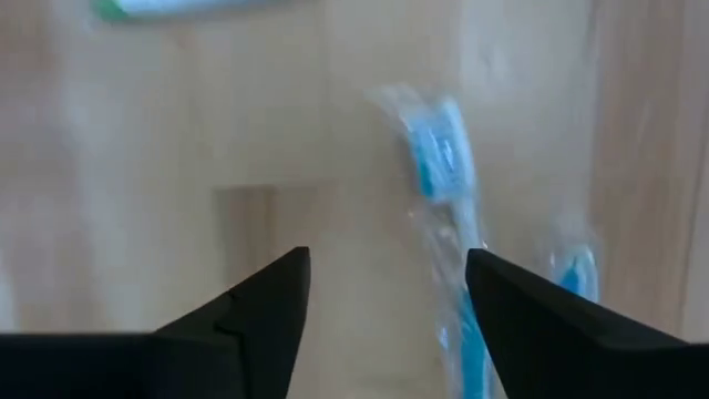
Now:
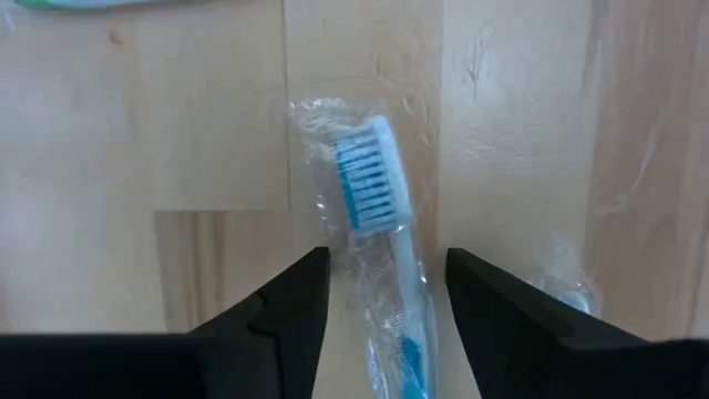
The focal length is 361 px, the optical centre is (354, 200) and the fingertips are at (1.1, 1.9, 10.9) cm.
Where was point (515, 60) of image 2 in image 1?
[522, 50]
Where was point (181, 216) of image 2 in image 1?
[238, 190]
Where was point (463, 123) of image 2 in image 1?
[482, 106]
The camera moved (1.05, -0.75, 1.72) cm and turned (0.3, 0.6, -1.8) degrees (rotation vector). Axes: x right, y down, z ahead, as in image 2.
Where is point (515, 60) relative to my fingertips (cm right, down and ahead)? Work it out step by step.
In image 1: (522, 50)
Lens distortion: small
With the camera's turn undone = (522, 50) rotated by (-0.3, -0.6, 1.8) degrees = (522, 58)
Disparity in x = 522 - 515 = 7 px, too small to triangulate
Depth by eye ≈ 9.7 cm
Right of the camera = (x - centre x) × depth / focal length = (515 - 354) × 9.7 / 361 = 4.3 cm
Down from the camera = (y - centre y) × depth / focal length = (60 - 200) × 9.7 / 361 = -3.8 cm
Offset = (right, down, depth) - fingertips = (4.3, -3.8, 9.7) - (1.1, 1.9, 10.9) = (3.2, -5.7, -1.2) cm
Is that point where the fingertips would close? no
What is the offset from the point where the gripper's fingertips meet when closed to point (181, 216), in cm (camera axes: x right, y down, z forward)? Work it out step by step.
In image 1: (238, 190)
Lens distortion: small
With the camera's turn undone = (238, 190) rotated by (-0.3, -0.6, 1.8) degrees = (234, 188)
Disparity in x = 234 - 181 = 53 px
Pixels from centre = 234 - 354 = -120 px
Depth = (focal length × move right - pixels from centre × move ahead) / disparity = (361 × 1.05 - (-120) × 1.72) / 53 = (379.05 - (-206.4)) / 53 = 585.45 / 53 = 11.0 cm
Right of the camera = (x - centre x) × depth / focal length = (181 - 354) × 11.0 / 361 = -5.3 cm
Down from the camera = (y - centre y) × depth / focal length = (216 - 200) × 11.0 / 361 = 0.5 cm
Offset = (right, down, depth) - fingertips = (-5.3, 0.5, 11.0) - (1.1, 1.9, 10.9) = (-6.4, -1.4, 0.1) cm
Is that point where the fingertips would close? no
